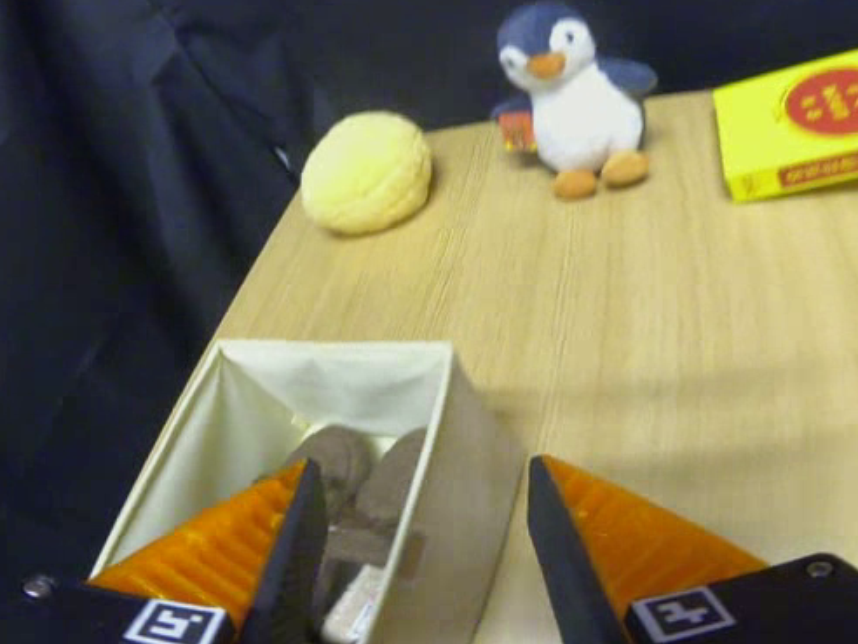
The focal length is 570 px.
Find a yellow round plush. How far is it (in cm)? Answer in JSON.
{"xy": [367, 173], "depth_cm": 63.9}
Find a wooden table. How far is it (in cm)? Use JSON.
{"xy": [817, 355], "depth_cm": 35.7}
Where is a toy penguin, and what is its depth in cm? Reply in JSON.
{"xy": [576, 98], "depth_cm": 55.0}
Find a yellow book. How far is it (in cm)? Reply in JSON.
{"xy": [839, 116], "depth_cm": 42.9}
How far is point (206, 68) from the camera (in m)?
0.970
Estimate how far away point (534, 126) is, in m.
0.601
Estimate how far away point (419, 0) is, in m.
0.779
